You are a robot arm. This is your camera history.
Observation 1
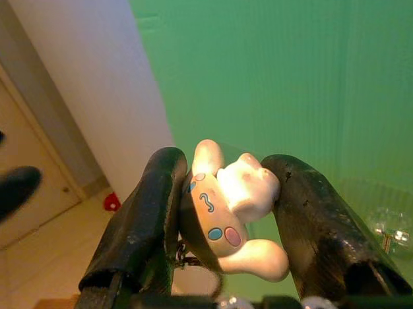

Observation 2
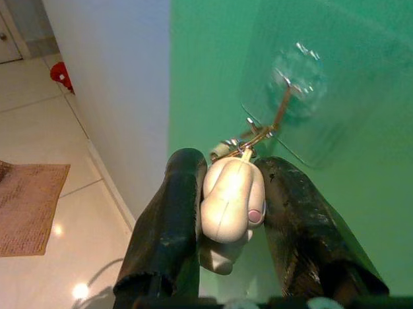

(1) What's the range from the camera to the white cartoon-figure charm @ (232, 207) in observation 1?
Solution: 8.0 centimeters.
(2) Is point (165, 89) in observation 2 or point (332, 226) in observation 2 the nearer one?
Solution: Point (332, 226) in observation 2.
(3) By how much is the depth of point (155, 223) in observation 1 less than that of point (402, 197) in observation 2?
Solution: 2.1 centimeters.
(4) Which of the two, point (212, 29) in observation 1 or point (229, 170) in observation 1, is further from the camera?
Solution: Point (212, 29) in observation 1.
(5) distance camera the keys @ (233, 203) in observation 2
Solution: 7.7 centimeters.
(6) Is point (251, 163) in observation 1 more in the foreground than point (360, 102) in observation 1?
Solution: Yes.
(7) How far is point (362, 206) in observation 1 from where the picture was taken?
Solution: 13.9 centimeters.
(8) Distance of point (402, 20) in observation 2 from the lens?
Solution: 6.6 centimeters.
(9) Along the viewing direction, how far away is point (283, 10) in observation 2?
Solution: 9.3 centimeters.
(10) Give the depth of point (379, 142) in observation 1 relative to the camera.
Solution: 11.5 centimeters.
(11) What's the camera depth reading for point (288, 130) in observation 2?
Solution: 10.9 centimeters.
